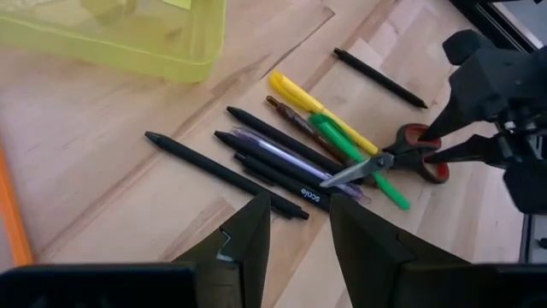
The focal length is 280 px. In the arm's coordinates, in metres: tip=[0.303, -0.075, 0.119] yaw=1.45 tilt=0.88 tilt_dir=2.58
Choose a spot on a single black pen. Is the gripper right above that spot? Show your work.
Single black pen: at (381, 79)
Spot straight below the gripper: (218, 240)
Error right in the image ~ 0.181 m
Error up in the image ~ 0.199 m
Image right, in the arm's axes = (cos(yaw), sin(yaw)) = (cos(1.45), sin(1.45)) = (0.121, 0.993)
Image up, in the arm's axes = (-sin(yaw), cos(yaw)) = (-0.993, 0.121)
Move = error right * image right + error up * image up = 0.181 * (0.121, 0.993) + 0.199 * (-0.993, 0.121) = (-0.176, 0.204) m
Goal = tip + move = (0.303, -0.075) + (-0.176, 0.204) = (0.127, 0.129) m
Distance to move = sqrt((-0.176)**2 + 0.204**2) = 0.269 m
Lined up (within 0.02 m)? 0.269 >= 0.02, so no
